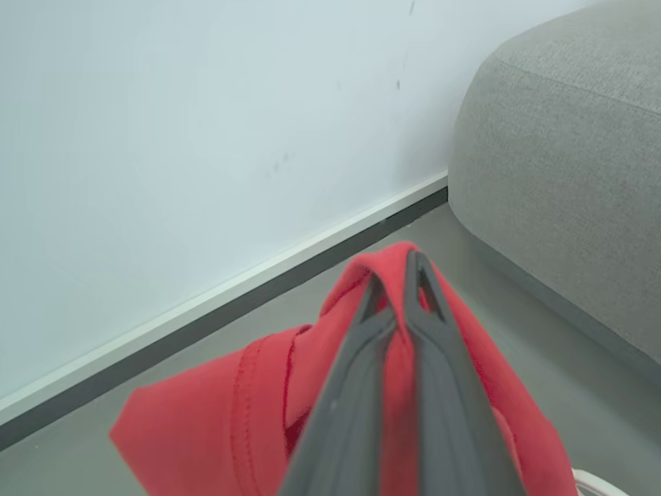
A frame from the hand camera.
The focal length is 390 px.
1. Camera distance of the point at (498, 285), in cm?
54.6 cm
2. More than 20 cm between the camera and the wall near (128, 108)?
yes
